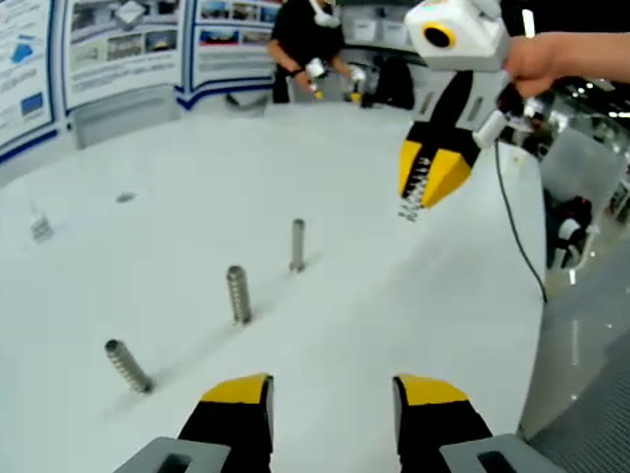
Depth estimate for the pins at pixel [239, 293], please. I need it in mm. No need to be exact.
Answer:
214
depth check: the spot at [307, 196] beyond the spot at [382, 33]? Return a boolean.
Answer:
false
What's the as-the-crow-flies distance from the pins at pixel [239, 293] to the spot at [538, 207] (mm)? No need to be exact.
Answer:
696
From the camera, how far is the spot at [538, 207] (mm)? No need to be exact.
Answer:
533
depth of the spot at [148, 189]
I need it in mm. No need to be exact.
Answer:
433
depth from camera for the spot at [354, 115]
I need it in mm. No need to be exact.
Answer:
1134
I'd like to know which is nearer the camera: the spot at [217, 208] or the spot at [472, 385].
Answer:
spot at [472, 385]
